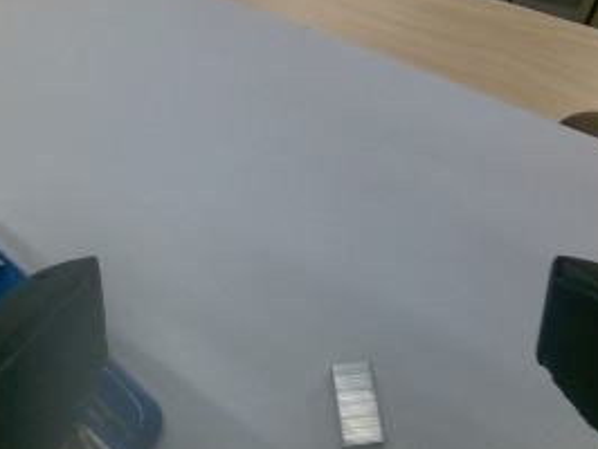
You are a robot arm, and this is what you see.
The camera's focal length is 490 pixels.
Planning a pinch grasp on the staple strip: how wide is it, in centimetres?
1.1
If you measured the staple strip with a tape, what would you get along its longest side, in centimetres?
2.3
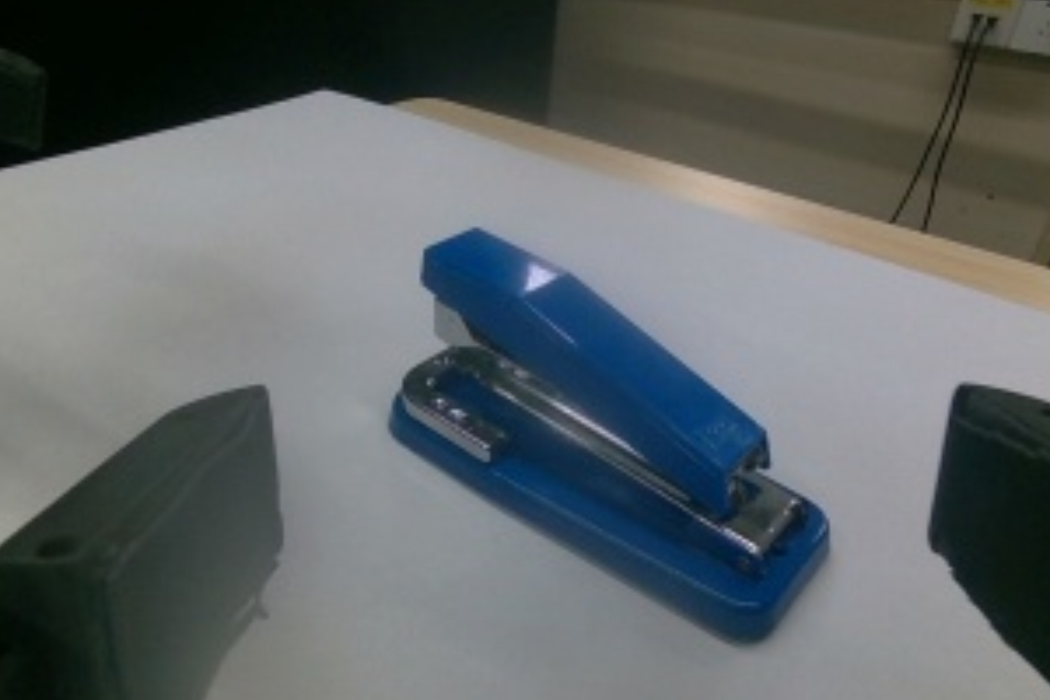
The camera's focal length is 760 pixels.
Planning a pinch grasp on the stapler: how wide is it, in centimetres?
5.9
If you measured the stapler with a tape, what would you get along its longest side, in centimetres?
13.1
